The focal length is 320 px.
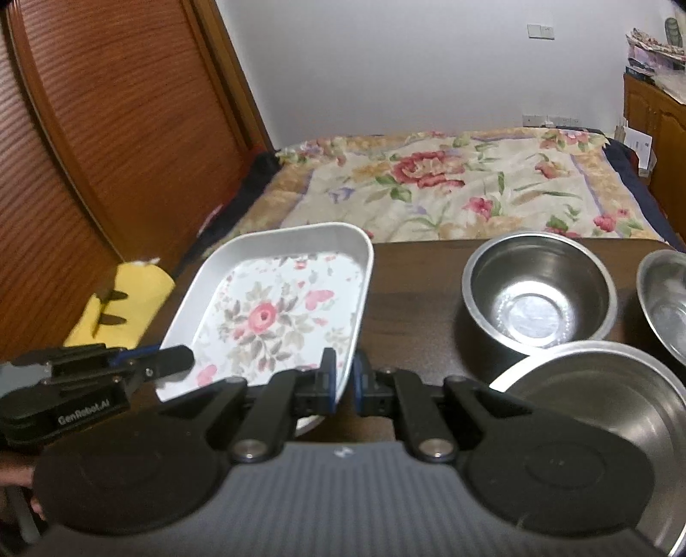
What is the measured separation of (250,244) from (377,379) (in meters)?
0.155

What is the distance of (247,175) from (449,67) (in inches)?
52.04

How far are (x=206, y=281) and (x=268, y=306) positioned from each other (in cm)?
5.8

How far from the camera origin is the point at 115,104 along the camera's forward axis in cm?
61.2

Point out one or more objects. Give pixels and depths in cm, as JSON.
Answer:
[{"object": "slatted wooden door", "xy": [107, 128], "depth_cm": 60.8}]

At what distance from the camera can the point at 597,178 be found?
2.414 feet

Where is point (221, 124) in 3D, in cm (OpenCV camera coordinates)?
(-48.2, -61.5, 105.1)

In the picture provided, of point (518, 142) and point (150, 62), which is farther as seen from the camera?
point (518, 142)

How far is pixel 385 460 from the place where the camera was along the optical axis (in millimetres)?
54

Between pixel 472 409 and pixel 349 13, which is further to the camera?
pixel 349 13

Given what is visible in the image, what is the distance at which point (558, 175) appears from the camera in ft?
2.609

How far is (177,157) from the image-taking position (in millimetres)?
875

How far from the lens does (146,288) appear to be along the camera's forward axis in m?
0.628

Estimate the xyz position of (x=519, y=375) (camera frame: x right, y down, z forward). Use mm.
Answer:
(94, 50, 149)

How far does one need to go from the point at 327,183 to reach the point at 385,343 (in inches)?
36.44

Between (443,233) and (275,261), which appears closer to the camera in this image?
(275,261)

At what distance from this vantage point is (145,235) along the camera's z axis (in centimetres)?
79.0

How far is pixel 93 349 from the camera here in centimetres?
18.2
